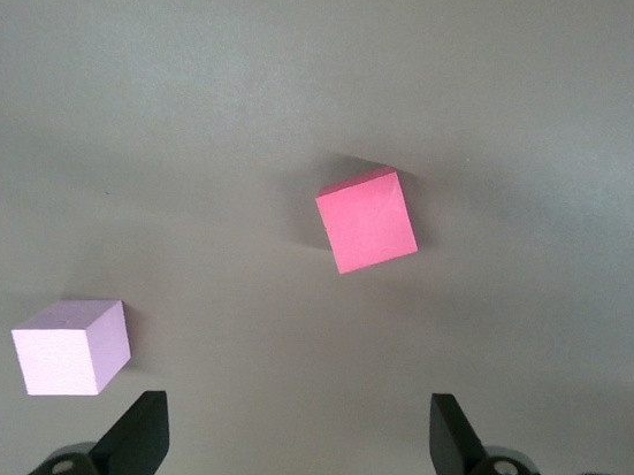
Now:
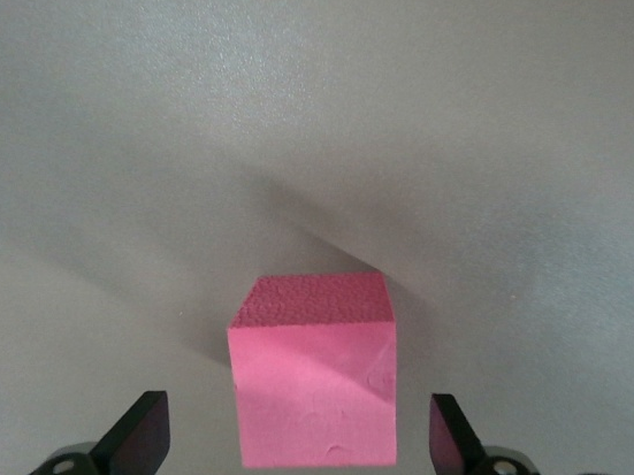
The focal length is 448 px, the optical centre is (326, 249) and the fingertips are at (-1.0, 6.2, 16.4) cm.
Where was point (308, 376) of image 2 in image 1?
[360, 213]
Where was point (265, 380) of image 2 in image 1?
[340, 220]
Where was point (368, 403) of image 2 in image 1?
[394, 219]
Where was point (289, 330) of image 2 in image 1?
[345, 191]
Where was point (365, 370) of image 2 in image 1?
[388, 203]
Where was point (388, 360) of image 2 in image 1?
[398, 194]
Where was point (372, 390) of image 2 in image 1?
[394, 212]
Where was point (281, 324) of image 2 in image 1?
[340, 189]
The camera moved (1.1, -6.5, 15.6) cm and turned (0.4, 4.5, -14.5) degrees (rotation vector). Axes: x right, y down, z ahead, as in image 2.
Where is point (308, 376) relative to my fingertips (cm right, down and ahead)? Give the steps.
Match in image 1: (360, 213)
Lens distortion: small
With the camera's turn undone = (360, 213) rotated by (-0.4, -4.5, 14.5) degrees = (333, 221)
Disparity in y = 221 - 376 = -155 px
Pixels from centre = 221 - 249 = -28 px
Depth = (focal length · move down - pixels from centre · move ahead) / disparity = (448 · (-6.5) - (-28) · 15.6) / (-155) = (-2912 - (-436.8)) / (-155) = -2475.2 / (-155) = 16.0 cm
Right of the camera = (x - centre x) · depth / focal length = (308 - 326) · 16.0 / 448 = -0.6 cm
Down from the camera = (y - centre y) · depth / focal length = (376 - 249) · 16.0 / 448 = 4.5 cm
From the fingertips = (right, down, depth) - fingertips = (-0.6, 4.5, 16.0) - (-1.0, 6.2, 16.4) = (0.4, -1.7, -0.4) cm
Between the fingers? maybe
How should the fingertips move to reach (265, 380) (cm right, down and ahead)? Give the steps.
Match in image 1: (340, 220)
Lens distortion: small
With the camera's turn undone = (340, 220) rotated by (-0.4, -4.5, 14.5) degrees = (312, 223)
Disparity in y = 223 - 380 = -157 px
Pixels from centre = 223 - 249 = -26 px
Depth = (focal length · move down - pixels from centre · move ahead) / disparity = (448 · (-6.5) - (-26) · 15.6) / (-157) = (-2912 - (-405.6)) / (-157) = -2506.4 / (-157) = 16.0 cm
Right of the camera = (x - centre x) · depth / focal length = (265 - 326) · 16.0 / 448 = -2.2 cm
Down from the camera = (y - centre y) · depth / focal length = (380 - 249) · 16.0 / 448 = 4.7 cm
From the fingertips = (right, down, depth) - fingertips = (-2.2, 4.7, 16.0) - (-1.0, 6.2, 16.4) = (-1.2, -1.5, -0.4) cm
Between the fingers? maybe
